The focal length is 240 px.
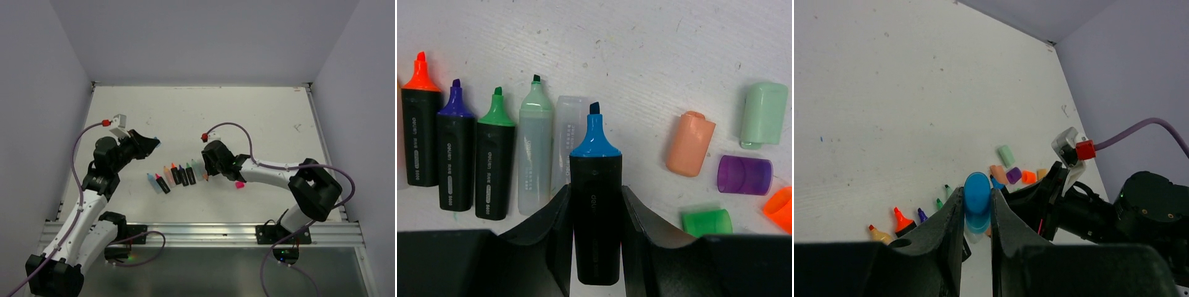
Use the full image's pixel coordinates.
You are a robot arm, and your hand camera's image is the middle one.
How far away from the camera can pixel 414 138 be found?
6.99 inches

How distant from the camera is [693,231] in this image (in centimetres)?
17.2

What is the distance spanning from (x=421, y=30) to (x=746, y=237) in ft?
0.787

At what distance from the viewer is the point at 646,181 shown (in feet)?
0.600

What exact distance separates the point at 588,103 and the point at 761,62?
0.125 meters

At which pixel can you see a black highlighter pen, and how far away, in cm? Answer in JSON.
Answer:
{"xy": [595, 210], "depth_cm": 12.3}

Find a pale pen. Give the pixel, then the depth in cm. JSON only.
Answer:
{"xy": [534, 151], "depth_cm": 17.4}

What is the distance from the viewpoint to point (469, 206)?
189 mm

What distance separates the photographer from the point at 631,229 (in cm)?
9.8

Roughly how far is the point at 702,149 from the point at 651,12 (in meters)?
0.102

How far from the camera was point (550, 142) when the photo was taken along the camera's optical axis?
0.177 m

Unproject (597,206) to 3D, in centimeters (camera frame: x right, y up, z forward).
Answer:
(-0.1, -2.7, 12.3)

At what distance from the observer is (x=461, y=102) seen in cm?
17.7

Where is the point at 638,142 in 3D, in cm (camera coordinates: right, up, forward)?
(2.9, 0.7, 18.0)

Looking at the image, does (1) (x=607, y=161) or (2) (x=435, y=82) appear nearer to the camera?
(1) (x=607, y=161)

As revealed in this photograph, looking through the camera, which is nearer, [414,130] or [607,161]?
[607,161]

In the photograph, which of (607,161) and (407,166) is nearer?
(607,161)

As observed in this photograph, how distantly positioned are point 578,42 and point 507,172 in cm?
10.9

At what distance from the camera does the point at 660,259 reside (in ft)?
0.197
